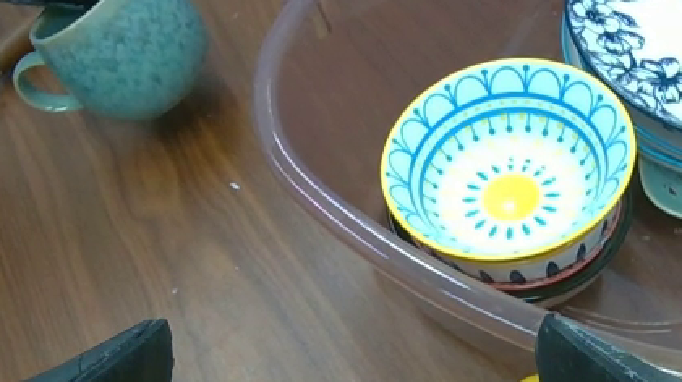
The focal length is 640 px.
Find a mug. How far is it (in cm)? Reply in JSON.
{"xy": [127, 59], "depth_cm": 42.2}
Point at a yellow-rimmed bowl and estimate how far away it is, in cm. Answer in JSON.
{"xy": [509, 161], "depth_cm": 36.0}
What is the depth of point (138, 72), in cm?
42.9
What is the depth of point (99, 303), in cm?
45.0
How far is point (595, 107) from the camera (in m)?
0.318
